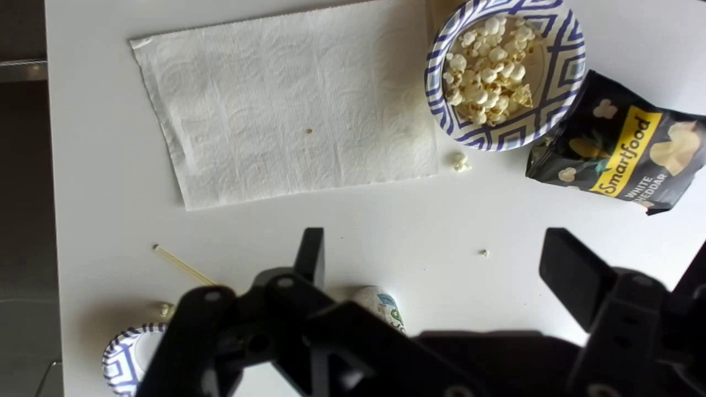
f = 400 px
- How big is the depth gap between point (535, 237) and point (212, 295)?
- Approximately 15.1 inches
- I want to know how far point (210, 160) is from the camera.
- Approximately 17.2 inches
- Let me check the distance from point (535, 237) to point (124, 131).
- Approximately 18.7 inches
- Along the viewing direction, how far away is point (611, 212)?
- Approximately 18.9 inches
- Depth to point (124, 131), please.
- Approximately 16.5 inches
